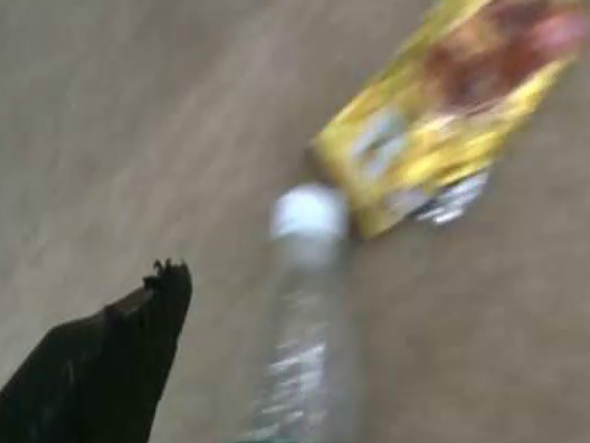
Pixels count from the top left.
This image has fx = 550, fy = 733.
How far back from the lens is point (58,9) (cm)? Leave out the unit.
36.6
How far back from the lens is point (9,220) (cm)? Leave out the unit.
32.9
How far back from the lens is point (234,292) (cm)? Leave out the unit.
29.9
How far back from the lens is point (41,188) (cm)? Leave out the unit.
33.3
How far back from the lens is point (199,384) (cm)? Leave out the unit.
28.8
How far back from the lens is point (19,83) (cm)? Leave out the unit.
35.5
